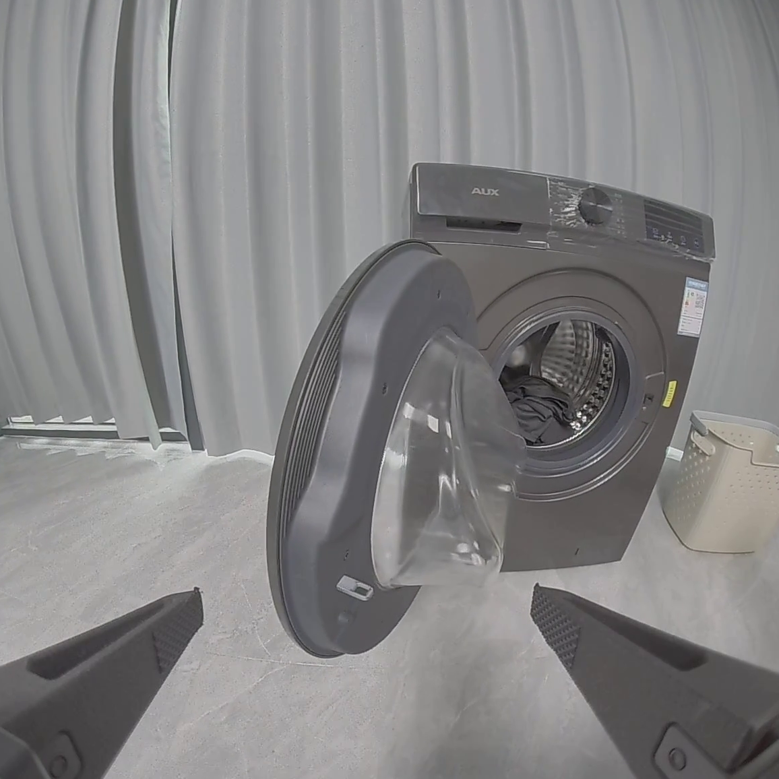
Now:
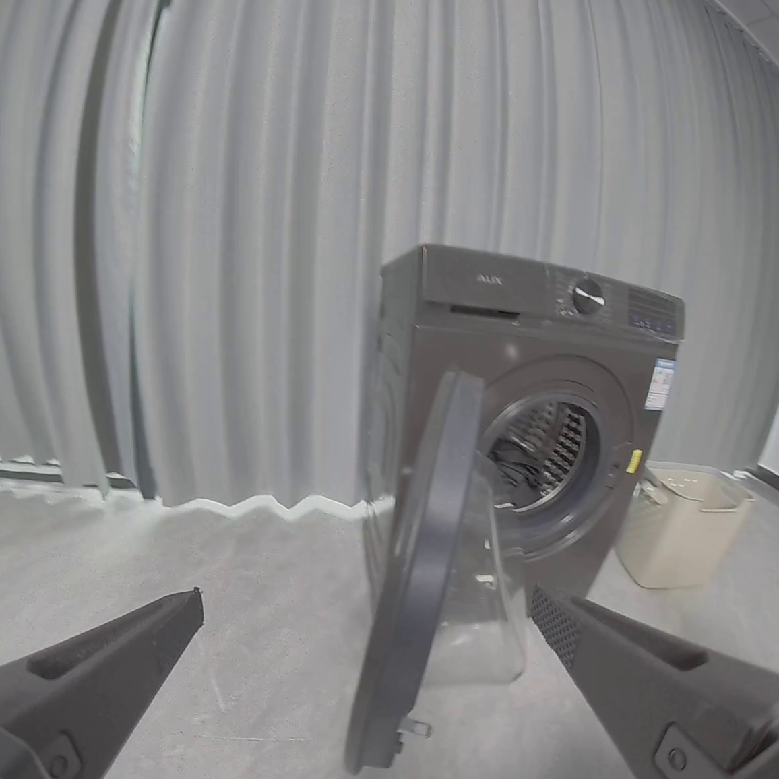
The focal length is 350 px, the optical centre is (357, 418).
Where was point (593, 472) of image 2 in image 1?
[624, 404]
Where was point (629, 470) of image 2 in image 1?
[665, 404]
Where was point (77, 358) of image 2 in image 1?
[127, 319]
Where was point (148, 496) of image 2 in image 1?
[197, 448]
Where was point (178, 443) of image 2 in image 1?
[222, 394]
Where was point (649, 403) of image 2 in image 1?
[683, 329]
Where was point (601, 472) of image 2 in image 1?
[632, 404]
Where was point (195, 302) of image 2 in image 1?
[231, 260]
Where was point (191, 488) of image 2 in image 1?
[235, 437]
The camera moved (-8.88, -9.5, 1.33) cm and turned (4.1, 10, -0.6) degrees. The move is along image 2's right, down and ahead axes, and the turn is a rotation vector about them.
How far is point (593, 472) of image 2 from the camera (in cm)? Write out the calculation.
Match in image 1: (624, 404)
Lens distortion: too large to triangulate
Depth by eye ~ 65.8 cm
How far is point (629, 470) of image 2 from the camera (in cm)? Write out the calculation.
Match in image 1: (665, 404)
Lens distortion: too large to triangulate
Depth by eye ~ 65.3 cm
